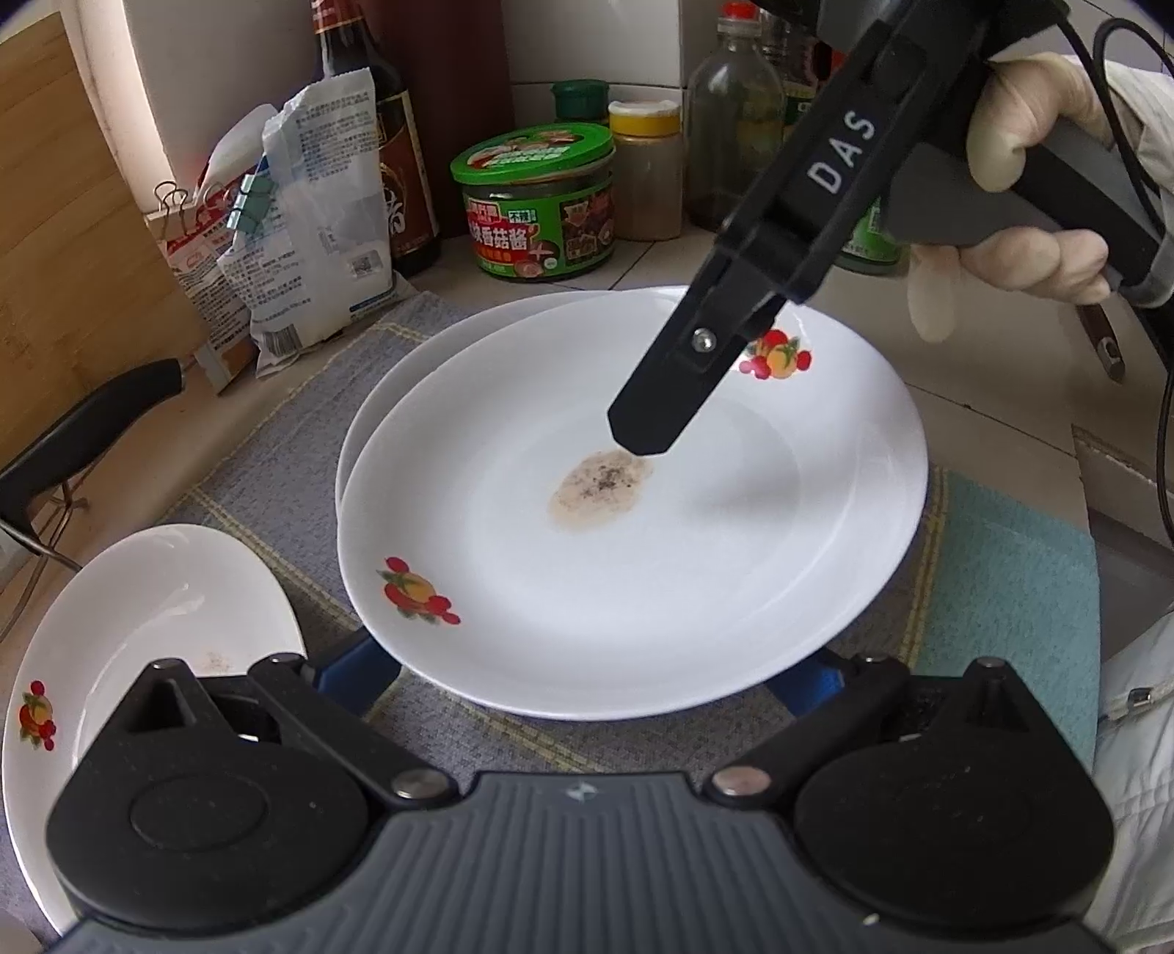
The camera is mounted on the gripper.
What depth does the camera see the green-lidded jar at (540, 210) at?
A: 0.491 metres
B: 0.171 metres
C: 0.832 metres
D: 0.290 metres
D

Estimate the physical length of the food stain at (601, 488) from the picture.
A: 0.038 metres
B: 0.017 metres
A

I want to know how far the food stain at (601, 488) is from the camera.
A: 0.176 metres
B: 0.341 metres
A

